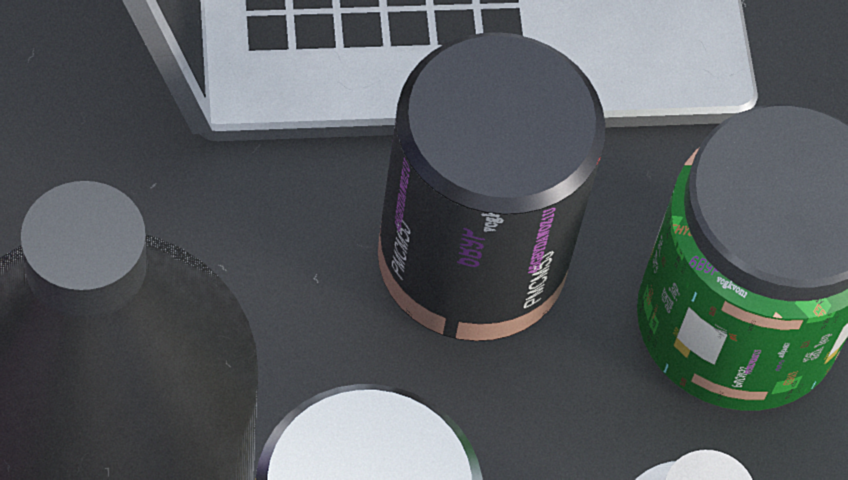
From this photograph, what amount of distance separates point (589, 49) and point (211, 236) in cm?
17.2

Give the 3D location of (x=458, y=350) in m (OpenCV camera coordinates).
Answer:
(0.013, 0.042, 0.932)

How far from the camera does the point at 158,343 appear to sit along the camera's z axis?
62.1 centimetres

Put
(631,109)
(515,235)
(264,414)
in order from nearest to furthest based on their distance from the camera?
(515,235)
(264,414)
(631,109)

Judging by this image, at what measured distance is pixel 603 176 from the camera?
0.973 m

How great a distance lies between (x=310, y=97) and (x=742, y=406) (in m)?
0.209

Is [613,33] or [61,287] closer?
[61,287]

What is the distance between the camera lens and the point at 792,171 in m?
0.858

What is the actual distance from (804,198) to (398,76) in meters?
0.194

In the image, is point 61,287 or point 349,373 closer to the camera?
point 61,287

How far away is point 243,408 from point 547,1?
0.381 meters

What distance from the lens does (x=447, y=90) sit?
857 millimetres

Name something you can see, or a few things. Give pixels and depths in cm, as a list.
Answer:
- jar (753,261): 84.0 cm

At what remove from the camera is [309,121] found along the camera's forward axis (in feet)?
3.150

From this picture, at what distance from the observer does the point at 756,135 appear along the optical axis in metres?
0.864

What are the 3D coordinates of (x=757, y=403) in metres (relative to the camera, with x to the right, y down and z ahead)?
(0.125, 0.062, 0.917)

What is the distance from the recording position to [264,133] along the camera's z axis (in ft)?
3.156

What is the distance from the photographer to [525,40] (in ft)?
2.851
